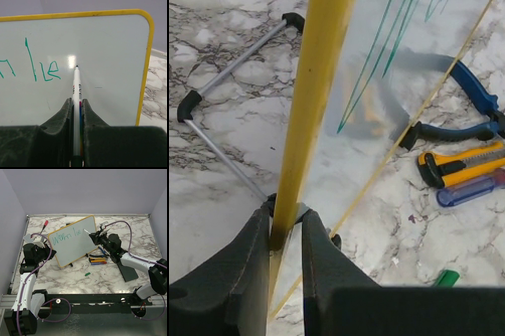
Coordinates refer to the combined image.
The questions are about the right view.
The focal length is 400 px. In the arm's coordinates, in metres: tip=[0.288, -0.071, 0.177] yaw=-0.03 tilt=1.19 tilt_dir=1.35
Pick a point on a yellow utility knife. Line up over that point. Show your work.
Yellow utility knife: pixel (467, 161)
Spot straight below the gripper: (200, 249)
Offset right in the picture: about 0.262 m
Offset up in the picture: about 0.098 m
Picture right, in the arm's axes = (cos(yaw), sin(yaw)) = (cos(-0.03), sin(-0.03)) = (1.000, -0.030)
Picture up, in the arm's axes = (-sin(yaw), cos(yaw)) = (0.030, 1.000)
Move = offset right * picture right + offset up * picture up = 0.262 * (1.000, -0.030) + 0.098 * (0.030, 1.000) = (0.265, 0.090) m
Target = tip + move = (0.288, -0.071) + (0.265, 0.090) = (0.553, 0.019) m
Length of the move = sqrt(0.265^2 + 0.090^2) = 0.280 m
Lined up before the move (within 0.02 m)? 0.280 >= 0.02, so no
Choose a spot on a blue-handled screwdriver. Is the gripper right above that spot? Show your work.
Blue-handled screwdriver: pixel (471, 189)
Spot straight below the gripper: (200, 249)
Offset right in the picture: about 0.268 m
Offset up in the picture: about 0.069 m
Picture right, in the arm's axes = (cos(yaw), sin(yaw)) = (cos(-0.03), sin(-0.03)) = (1.000, -0.030)
Picture up, in the arm's axes = (-sin(yaw), cos(yaw)) = (0.030, 1.000)
Move = offset right * picture right + offset up * picture up = 0.268 * (1.000, -0.030) + 0.069 * (0.030, 1.000) = (0.270, 0.061) m
Target = tip + move = (0.288, -0.071) + (0.270, 0.061) = (0.558, -0.010) m
Length of the move = sqrt(0.270^2 + 0.061^2) = 0.277 m
Lined up (within 0.02 m)? 0.277 >= 0.02, so no
